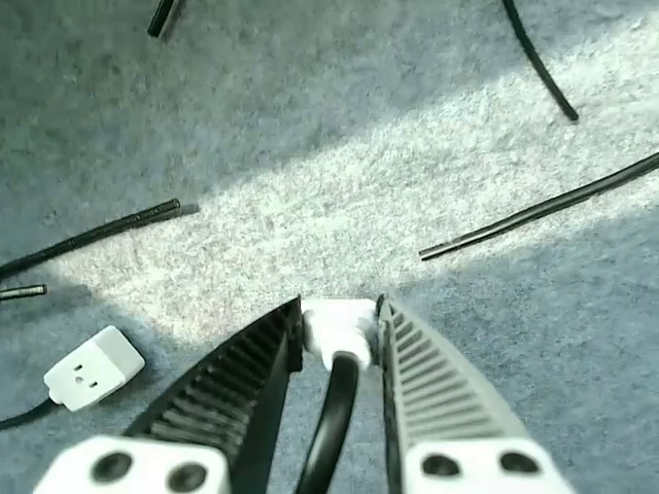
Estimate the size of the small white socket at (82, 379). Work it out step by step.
Physical size ≈ 5.0 cm
Edges: (54, 401), (130, 343)
Apparent size = √((130 - 54)² + (401 - 343)²) = 96 px
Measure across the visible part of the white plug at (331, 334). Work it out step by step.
Physical size ≈ 2.0 cm
Edges: (305, 334), (376, 334)
Apparent size = 376 - 305 = 71 px
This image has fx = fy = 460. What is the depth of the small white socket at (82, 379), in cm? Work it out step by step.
Distance = focal length × physical size / apparent size = 460 × 5.0 / 96 = 24.0 cm
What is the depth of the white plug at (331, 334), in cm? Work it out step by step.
Distance = focal length × physical size / apparent size = 460 × 2.0 / 71 = 13.0 cm
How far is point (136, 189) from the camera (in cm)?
23.7
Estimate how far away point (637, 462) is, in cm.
24.8
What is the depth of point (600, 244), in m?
0.221
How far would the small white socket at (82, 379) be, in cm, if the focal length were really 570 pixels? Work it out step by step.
Distance = focal length × physical size / apparent size = 570 × 5.0 / 96 = 29.7 cm
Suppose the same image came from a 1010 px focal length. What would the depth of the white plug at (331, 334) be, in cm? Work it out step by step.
Distance = focal length × physical size / apparent size = 1010 × 2.0 / 71 = 28.5 cm
